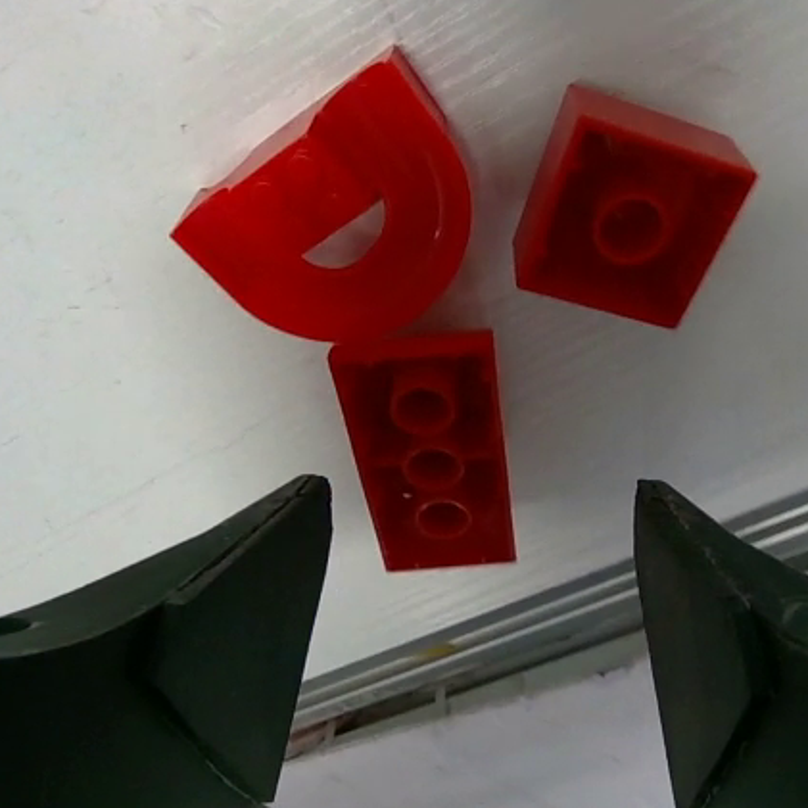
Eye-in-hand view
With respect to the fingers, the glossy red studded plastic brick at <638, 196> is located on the right.
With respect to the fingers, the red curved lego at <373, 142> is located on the left.
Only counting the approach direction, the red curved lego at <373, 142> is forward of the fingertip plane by 3 cm.
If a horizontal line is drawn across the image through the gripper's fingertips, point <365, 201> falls above it.
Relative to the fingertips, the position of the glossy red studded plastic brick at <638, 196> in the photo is higher.
